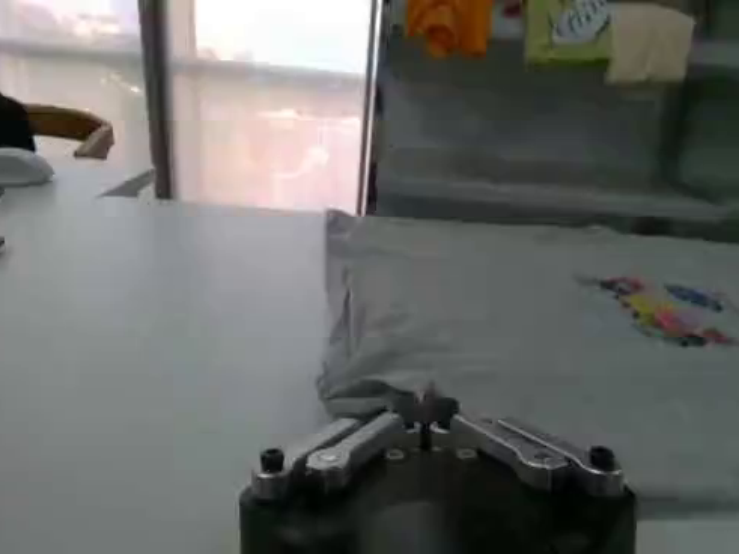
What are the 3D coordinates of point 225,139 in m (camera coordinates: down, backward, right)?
(-0.466, -1.708, -0.488)

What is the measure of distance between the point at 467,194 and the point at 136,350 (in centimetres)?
95.6

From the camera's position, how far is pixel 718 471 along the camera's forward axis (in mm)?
251

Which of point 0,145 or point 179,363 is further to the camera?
point 0,145

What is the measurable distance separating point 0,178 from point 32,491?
566mm

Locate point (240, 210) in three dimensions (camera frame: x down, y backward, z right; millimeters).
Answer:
(-82, -619, -158)

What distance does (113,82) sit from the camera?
65.53 inches

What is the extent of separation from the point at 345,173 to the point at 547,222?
69.3 centimetres

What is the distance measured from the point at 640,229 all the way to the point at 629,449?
151.1 cm

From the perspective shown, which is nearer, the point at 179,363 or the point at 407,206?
the point at 179,363

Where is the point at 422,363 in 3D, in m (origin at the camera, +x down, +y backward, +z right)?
(0.057, -0.327, 0.035)

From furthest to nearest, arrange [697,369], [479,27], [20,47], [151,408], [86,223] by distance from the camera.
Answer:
1. [20,47]
2. [479,27]
3. [86,223]
4. [697,369]
5. [151,408]

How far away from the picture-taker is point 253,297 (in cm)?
40.3

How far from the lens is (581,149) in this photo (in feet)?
4.95

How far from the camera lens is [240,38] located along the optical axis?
1.59 metres

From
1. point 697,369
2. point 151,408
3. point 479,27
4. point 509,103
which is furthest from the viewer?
point 509,103

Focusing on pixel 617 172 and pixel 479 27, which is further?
pixel 617 172

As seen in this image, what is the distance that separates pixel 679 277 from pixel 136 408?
1.765 ft

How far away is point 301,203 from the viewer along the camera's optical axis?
1781mm

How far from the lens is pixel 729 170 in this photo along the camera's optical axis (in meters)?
1.50

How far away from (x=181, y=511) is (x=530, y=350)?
25.0 cm

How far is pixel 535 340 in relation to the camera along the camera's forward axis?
371 mm

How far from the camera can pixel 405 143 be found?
1492mm
